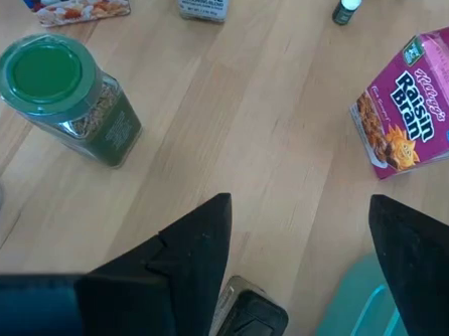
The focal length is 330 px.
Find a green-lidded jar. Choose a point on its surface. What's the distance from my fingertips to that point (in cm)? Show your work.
Where the fingertips would meet: at (304, 209), depth ≈ 10.9 cm
Green-lidded jar: at (54, 85), depth ≈ 15.8 cm
Ahead = object depth - fingertip depth = 15.8 - 10.9 = 4.9 cm
Right of the fingertips ≈ -11.7 cm
Down from the fingertips ≈ -5.2 cm
Distance = √(ahead² + right² + down²) = √(4.9² + (-11.7)² + (-5.2)²) = 13.7 cm
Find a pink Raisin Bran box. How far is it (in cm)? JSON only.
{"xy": [434, 109], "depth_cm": 19.7}
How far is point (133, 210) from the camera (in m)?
0.25
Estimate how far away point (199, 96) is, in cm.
28.3
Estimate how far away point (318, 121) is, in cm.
29.9
